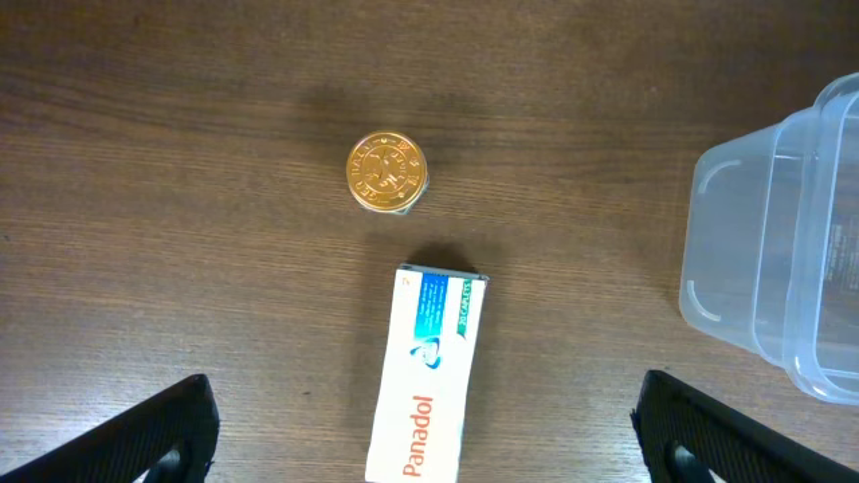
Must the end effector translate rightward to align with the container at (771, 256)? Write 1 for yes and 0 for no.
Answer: 1
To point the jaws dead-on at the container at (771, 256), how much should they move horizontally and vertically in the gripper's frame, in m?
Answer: right 0.163; down 0.025
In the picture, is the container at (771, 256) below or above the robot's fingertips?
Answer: above
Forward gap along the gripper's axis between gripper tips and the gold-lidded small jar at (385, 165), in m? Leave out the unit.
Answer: 0.137
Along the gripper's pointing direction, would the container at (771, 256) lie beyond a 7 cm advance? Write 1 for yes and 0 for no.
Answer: 1
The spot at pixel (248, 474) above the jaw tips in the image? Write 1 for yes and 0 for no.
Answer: 0
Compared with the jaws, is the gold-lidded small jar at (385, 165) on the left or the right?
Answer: left
